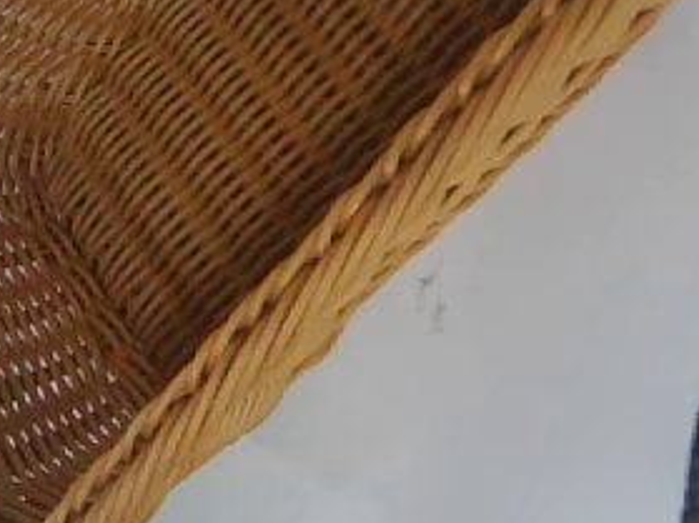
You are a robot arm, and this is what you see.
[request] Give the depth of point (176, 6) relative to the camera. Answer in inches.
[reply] 15.7 in
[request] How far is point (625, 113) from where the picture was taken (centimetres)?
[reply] 32.6 cm
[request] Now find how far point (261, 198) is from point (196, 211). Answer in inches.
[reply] 1.0 in
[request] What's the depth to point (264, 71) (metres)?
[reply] 0.379 m
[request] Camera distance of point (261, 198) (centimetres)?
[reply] 37.6 cm
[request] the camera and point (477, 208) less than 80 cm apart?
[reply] yes
